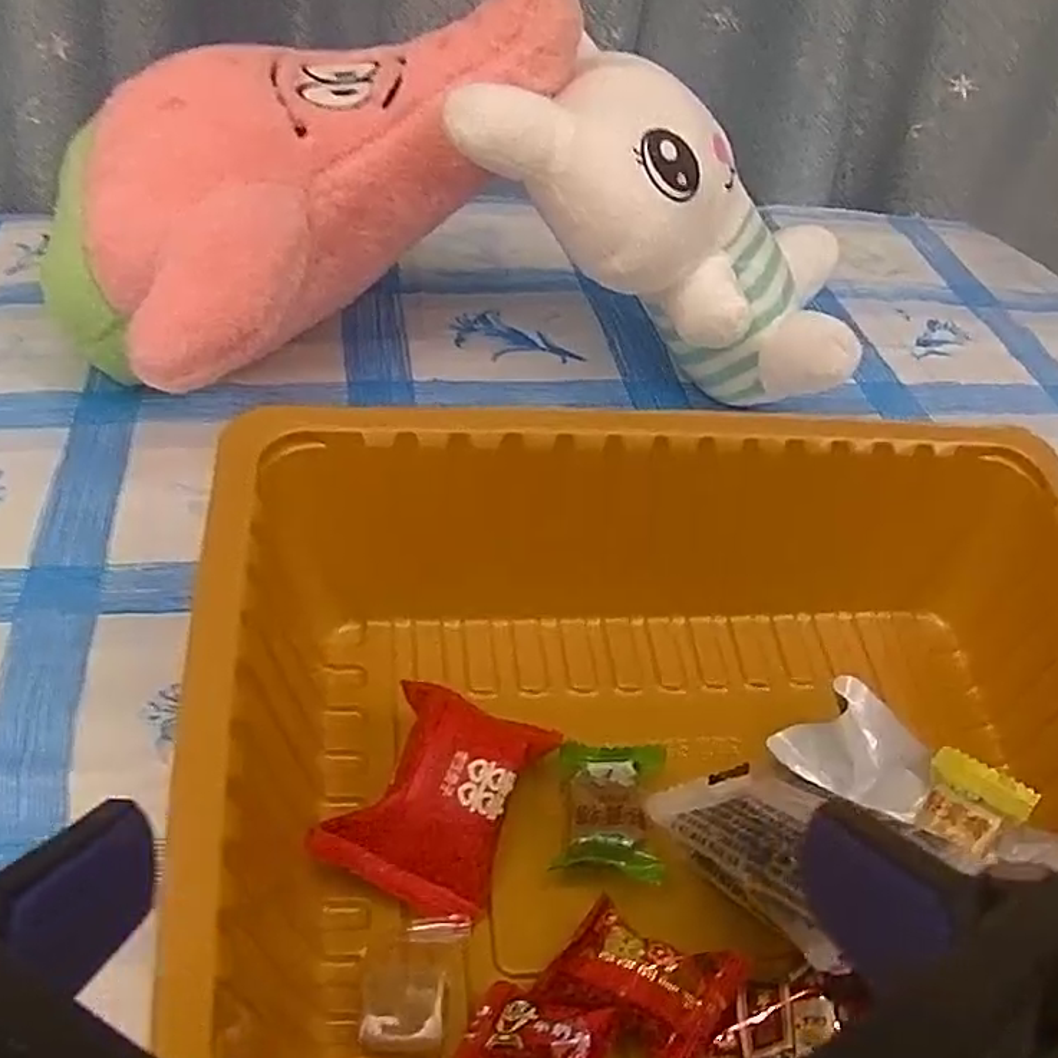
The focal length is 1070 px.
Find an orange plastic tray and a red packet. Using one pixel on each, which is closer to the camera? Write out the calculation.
Orange plastic tray: pixel (640, 521), depth ≈ 32.8 cm
Red packet: pixel (439, 801), depth ≈ 26.4 cm
Comparison: 26.4 < 32.8
Closer: red packet
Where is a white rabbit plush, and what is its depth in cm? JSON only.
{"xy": [669, 220], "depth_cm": 37.5}
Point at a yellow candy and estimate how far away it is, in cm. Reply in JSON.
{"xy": [971, 808], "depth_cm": 25.5}
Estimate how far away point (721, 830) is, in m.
0.261
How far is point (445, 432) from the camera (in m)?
0.307
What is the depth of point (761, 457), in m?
0.319
